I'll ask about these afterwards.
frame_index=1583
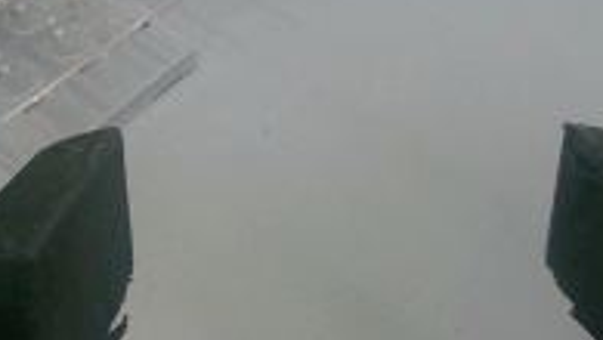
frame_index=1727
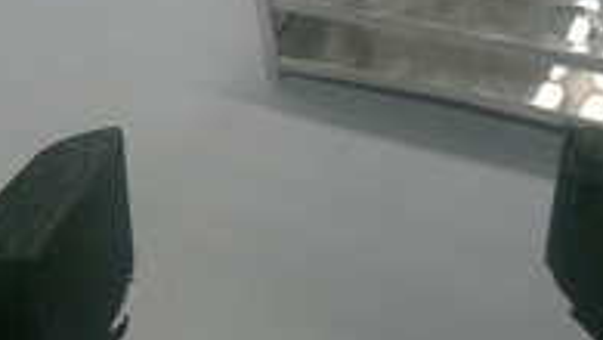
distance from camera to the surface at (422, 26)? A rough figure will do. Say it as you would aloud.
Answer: Two hundred twenty-seven millimetres.
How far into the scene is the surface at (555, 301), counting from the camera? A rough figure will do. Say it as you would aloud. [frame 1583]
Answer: One hundred ninety-four millimetres.
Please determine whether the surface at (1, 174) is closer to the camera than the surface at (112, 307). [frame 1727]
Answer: No.
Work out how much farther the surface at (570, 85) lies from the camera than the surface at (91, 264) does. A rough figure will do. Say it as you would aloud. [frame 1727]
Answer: One hundred forty-eight millimetres.
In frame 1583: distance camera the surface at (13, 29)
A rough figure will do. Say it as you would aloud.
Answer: Two hundred thirty-nine millimetres.
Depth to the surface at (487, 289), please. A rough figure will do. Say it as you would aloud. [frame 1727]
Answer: Two hundred seven millimetres.
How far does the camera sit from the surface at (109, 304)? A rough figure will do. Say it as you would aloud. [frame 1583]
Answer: Ninety-two millimetres.
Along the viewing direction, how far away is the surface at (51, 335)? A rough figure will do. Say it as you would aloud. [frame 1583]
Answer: Seventy-two millimetres.
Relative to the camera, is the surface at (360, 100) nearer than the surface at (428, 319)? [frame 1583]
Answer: No.
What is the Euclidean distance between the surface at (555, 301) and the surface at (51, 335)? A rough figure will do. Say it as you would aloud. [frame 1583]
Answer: One hundred fifty-nine millimetres.
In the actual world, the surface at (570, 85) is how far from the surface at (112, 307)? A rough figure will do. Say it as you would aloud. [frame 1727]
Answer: One hundred ninety millimetres.
